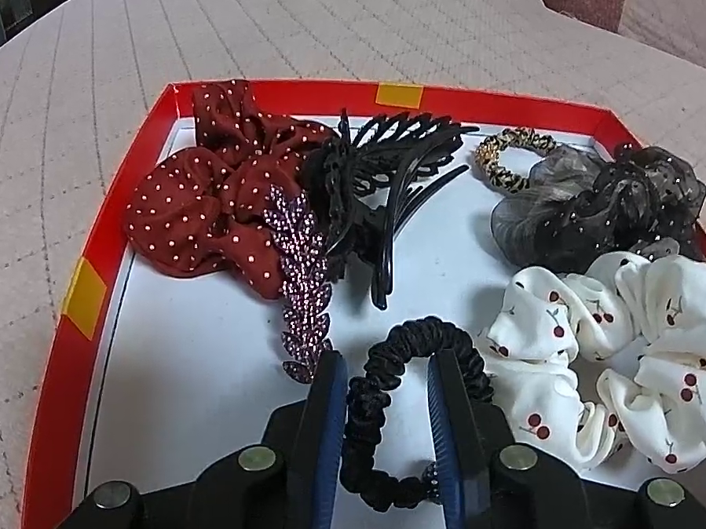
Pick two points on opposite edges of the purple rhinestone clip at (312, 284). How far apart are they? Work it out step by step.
Actual size ≈ 1.7 cm
Endpoints: (281, 289), (333, 282)
Size in the image = √((333 - 281)² + (289 - 282)²) = 52 px
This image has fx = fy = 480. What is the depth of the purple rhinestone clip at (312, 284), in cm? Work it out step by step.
Distance from the camera = focal length × actual size / size in the image = 480 × 1.7 / 52 = 15.7 cm
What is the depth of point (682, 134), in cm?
33.9
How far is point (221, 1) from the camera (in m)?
0.391
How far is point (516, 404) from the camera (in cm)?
12.9
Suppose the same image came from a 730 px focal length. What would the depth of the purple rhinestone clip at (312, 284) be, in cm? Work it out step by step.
Distance from the camera = focal length × actual size / size in the image = 730 × 1.7 / 52 = 23.9 cm
